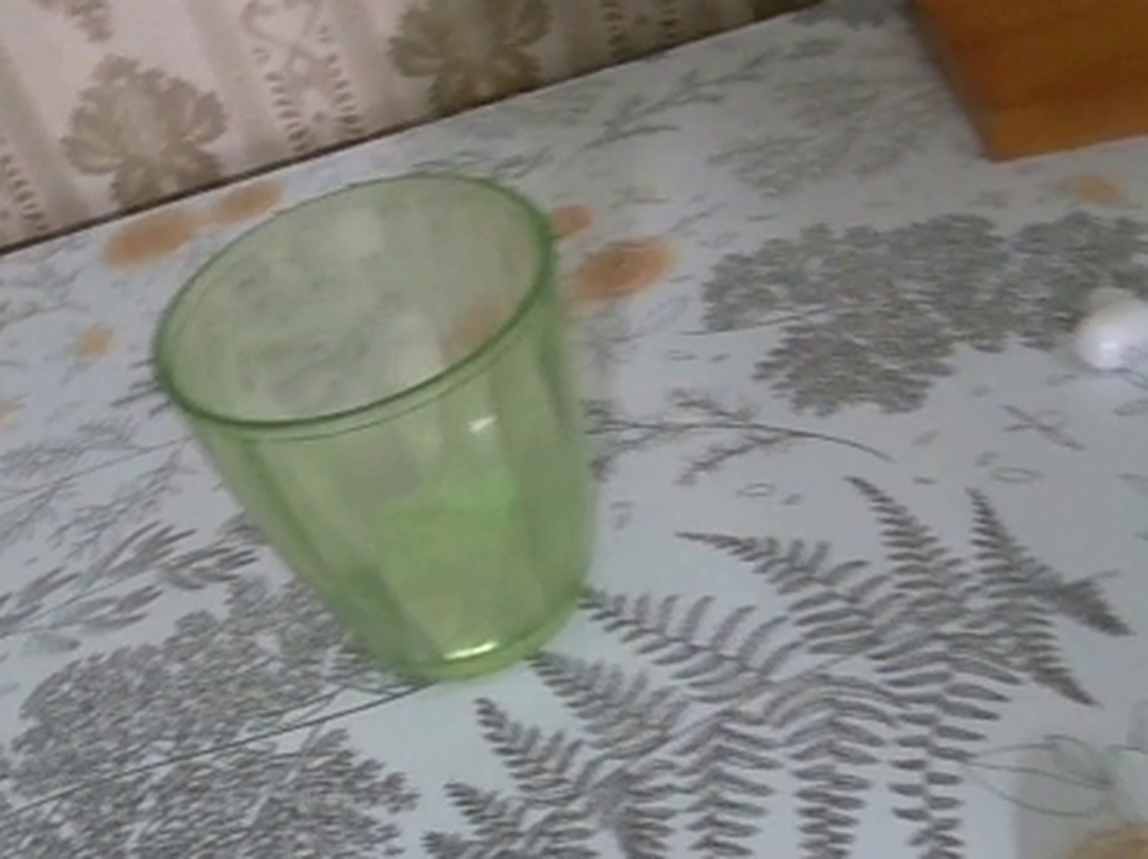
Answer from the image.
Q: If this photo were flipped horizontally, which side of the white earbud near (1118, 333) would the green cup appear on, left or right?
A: Right.
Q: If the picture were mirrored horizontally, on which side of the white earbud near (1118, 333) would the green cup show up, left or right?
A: Right.
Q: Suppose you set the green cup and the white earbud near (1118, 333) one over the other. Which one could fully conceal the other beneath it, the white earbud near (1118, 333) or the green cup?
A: The green cup.
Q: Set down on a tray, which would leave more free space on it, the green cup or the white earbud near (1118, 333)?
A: The white earbud.
